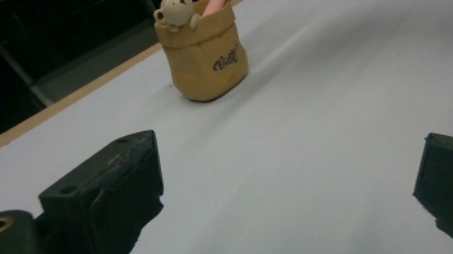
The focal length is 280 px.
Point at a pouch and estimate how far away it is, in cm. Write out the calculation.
Position in the image: (204, 51)
Opposite edges: (196, 26), (216, 96)
Apparent size = √((216 − 196)² + (96 − 26)²) = 73 px
Actual size ≈ 6.7 cm
Depth = focal length × actual size ÷ apparent size = 280 × 6.7 ÷ 73 = 25.7 cm
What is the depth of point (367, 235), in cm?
15.4
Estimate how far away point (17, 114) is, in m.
1.301
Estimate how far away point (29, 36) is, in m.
1.329
